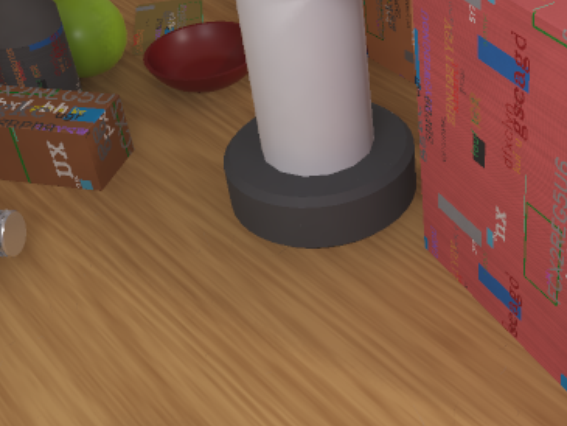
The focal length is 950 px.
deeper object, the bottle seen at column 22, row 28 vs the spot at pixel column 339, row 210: The bottle seen at column 22, row 28.
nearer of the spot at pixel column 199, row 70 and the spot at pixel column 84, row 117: The spot at pixel column 84, row 117.
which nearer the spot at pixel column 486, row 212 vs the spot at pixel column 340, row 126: The spot at pixel column 486, row 212.
